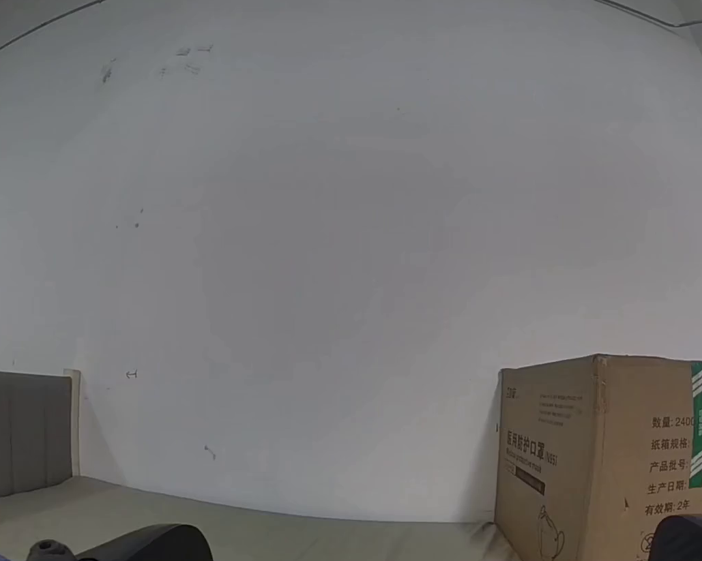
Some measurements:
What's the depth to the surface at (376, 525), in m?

0.98 metres.

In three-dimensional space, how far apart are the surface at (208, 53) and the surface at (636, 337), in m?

2.21 metres.

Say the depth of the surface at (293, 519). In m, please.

1.01 metres.

